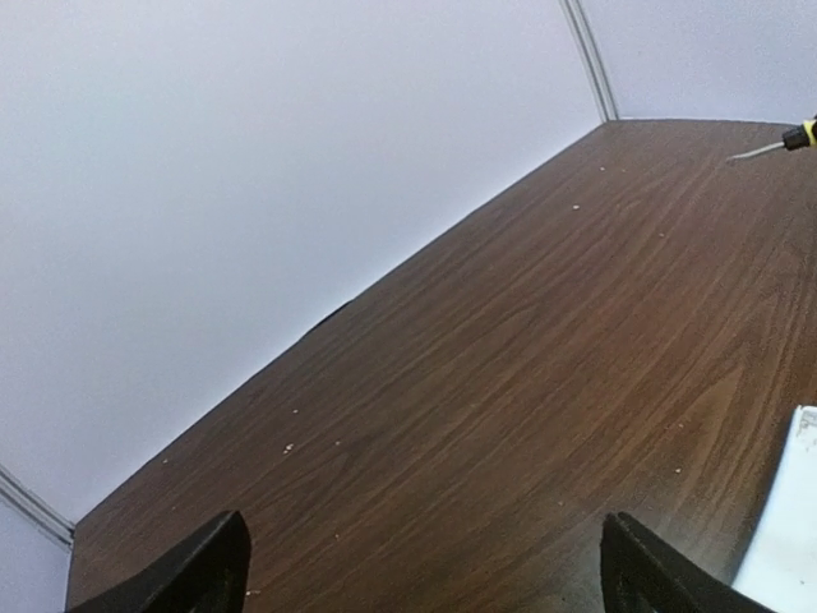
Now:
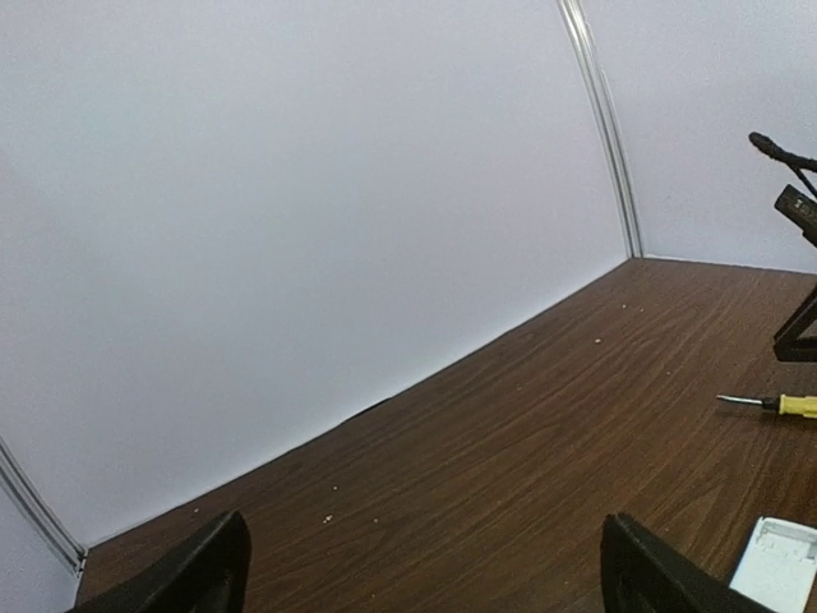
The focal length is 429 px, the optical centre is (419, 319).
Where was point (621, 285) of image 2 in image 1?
[597, 148]
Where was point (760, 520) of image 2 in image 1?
[798, 409]
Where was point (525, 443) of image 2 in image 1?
[500, 330]
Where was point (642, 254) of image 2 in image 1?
[618, 117]
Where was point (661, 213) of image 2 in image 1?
[634, 71]
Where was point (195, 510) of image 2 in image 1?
[165, 460]
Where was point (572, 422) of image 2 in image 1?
[554, 299]
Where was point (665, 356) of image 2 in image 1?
[656, 217]
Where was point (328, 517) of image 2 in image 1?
[289, 446]
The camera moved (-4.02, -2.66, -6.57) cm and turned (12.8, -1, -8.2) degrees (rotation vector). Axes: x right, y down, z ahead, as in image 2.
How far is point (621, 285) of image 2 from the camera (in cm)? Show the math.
Same point in image 1: (597, 148)
Lens distortion: too large to triangulate
Depth ~ 70.8 cm
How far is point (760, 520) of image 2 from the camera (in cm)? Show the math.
Same point in image 1: (798, 409)
Lens distortion: too large to triangulate
Depth ~ 21.5 cm
